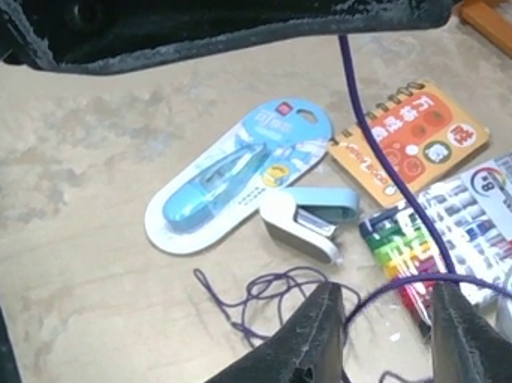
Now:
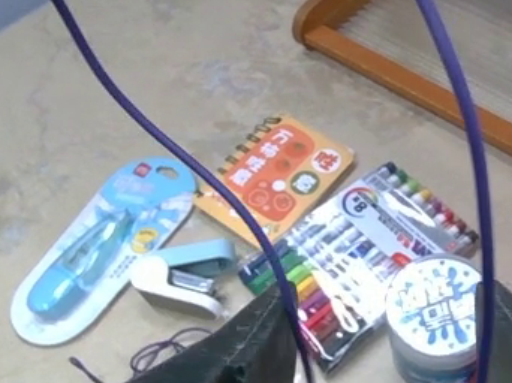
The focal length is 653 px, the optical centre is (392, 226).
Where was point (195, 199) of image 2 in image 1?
[329, 146]
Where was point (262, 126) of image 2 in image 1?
[405, 89]
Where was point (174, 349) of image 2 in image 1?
[286, 282]
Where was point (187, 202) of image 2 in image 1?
[321, 148]
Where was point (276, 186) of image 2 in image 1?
[409, 149]
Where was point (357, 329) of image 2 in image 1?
hidden
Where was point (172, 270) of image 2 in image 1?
[299, 208]
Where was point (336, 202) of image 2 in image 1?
[464, 177]
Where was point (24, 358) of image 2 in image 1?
[151, 260]
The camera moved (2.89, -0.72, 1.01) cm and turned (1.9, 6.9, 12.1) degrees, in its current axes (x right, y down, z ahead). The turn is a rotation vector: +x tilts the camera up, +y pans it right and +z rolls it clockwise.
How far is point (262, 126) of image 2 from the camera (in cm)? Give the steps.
In image 1: (405, 89)
Lens distortion: small
With the camera's turn undone = (405, 89) rotated by (-1.9, -6.9, -12.1) degrees = (300, 119)
Shift in x = 300 - 262 = 38 px
Pixels from centre = 300 - 392 = -92 px
Depth = (focal length · move right - pixels from centre · move ahead) / shift = (653 · 2.89 - (-92) · 1.01) / 38 = (1887.17 - (-92.92)) / 38 = 1980.09 / 38 = 52.1 cm
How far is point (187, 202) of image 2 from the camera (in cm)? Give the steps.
In image 1: (321, 148)
Lens distortion: small
With the camera's turn undone = (321, 148) rotated by (-1.9, -6.9, -12.1) degrees = (228, 194)
Shift in x = 228 - 187 = 41 px
Pixels from centre = 228 - 392 = -164 px
Depth = (focal length · move right - pixels from centre · move ahead) / shift = (653 · 2.89 - (-164) · 1.01) / 41 = (1887.17 - (-165.64)) / 41 = 2052.81 / 41 = 50.1 cm
